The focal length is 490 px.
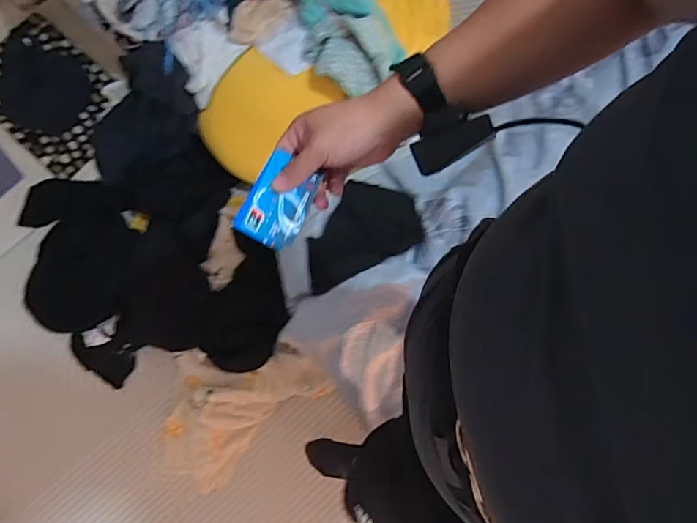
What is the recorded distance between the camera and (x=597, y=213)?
0.894 ft

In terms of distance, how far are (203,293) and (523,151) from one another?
972mm

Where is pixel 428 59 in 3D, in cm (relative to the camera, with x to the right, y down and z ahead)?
(6.8, -17.2, 41.7)

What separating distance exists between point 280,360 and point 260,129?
0.673 metres

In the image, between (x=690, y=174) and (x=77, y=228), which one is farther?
(x=77, y=228)

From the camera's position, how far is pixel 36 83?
1.641m

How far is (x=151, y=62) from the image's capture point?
50.24 inches

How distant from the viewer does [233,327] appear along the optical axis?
1.417 m

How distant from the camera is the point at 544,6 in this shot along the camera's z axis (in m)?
0.365

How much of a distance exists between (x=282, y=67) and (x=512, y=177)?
0.674m

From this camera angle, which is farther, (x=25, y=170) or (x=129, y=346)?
(x=25, y=170)

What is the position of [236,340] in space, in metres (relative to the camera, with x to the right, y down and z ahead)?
(-0.332, 0.234, 1.411)

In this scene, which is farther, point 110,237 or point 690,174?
point 110,237

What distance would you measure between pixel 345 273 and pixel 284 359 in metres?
0.352

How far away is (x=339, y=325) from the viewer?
4.095ft

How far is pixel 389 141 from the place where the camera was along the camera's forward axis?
44.7cm

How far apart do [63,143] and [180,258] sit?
615 mm

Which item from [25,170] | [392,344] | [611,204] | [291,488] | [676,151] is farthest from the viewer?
[25,170]

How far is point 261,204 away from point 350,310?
797mm

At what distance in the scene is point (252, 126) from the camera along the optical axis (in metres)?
1.387

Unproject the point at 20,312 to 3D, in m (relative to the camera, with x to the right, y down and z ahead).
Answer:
(-1.041, 0.162, 1.492)

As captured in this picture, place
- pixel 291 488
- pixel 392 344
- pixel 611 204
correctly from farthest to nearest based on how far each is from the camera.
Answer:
pixel 291 488
pixel 392 344
pixel 611 204

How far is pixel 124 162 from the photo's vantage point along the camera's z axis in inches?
57.51
